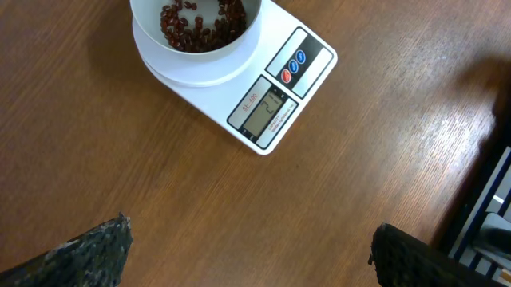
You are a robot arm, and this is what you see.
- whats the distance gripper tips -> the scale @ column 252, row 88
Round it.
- 0.22 m
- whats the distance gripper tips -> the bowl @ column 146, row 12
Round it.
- 0.25 m
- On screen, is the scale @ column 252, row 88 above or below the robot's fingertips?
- above
